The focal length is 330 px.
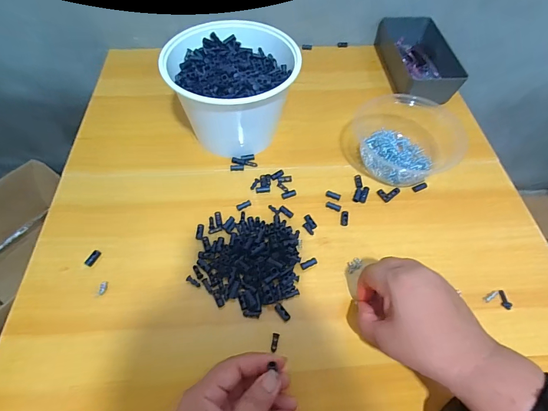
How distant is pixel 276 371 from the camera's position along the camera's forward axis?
0.889ft

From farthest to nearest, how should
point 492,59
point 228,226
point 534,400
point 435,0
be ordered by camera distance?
point 492,59 → point 435,0 → point 228,226 → point 534,400

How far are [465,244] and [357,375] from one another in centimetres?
20.3

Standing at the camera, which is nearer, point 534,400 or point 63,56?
point 534,400

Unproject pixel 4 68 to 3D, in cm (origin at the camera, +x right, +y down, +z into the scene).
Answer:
(-51.1, -26.1, 63.3)

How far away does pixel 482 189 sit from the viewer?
1.464 feet

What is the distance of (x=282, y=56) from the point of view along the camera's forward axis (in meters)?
0.456

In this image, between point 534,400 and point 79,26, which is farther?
point 79,26

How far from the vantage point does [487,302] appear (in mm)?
355

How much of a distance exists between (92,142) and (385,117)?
43.6 cm

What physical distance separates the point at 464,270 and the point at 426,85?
281 millimetres

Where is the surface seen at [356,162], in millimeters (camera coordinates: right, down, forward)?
(113, -59, 459)

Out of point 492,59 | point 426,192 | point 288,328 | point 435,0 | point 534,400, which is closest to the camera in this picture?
point 534,400

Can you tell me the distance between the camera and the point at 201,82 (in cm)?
42.3

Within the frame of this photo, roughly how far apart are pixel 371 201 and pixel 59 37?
590mm

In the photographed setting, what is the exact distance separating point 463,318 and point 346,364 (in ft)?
0.388

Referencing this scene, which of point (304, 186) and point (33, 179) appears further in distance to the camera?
point (33, 179)

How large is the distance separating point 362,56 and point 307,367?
1.737ft

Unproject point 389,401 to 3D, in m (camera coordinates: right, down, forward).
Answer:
(0.106, 0.179, 0.305)

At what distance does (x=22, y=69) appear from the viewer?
631 mm

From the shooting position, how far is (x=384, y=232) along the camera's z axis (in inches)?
15.79

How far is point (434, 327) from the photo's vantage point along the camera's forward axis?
253mm

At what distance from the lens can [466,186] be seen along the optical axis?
17.55 inches
